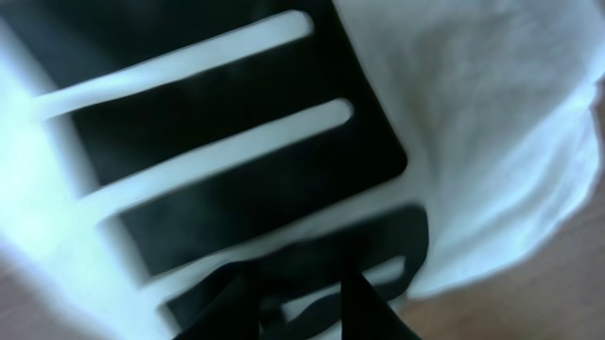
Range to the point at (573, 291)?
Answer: Around 0.257 m
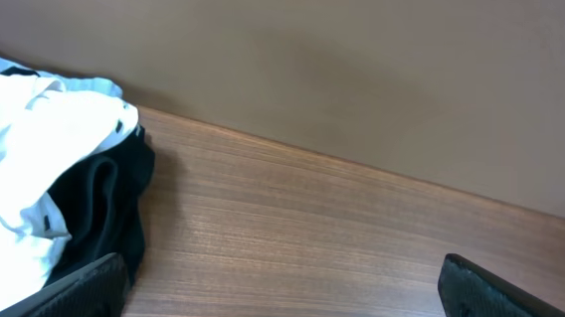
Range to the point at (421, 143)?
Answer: Around 0.439 m
